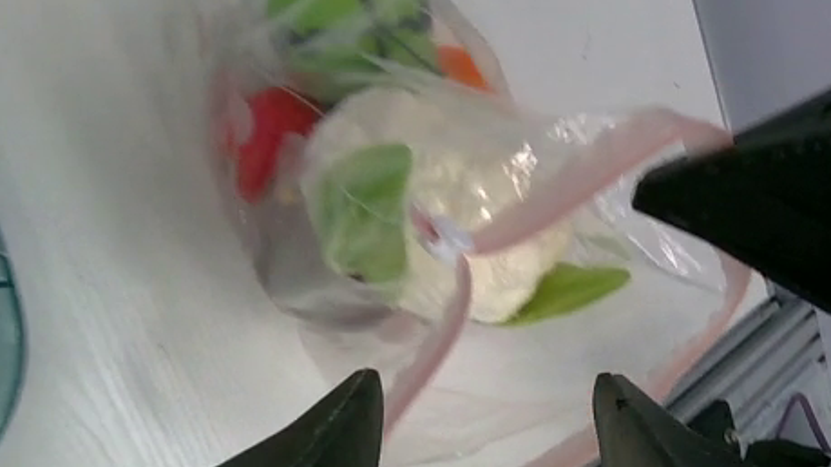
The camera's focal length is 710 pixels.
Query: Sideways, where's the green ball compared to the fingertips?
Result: left 71 millimetres
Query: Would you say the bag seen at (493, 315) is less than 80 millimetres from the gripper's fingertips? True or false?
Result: false
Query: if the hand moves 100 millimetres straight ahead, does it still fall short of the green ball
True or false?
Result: true
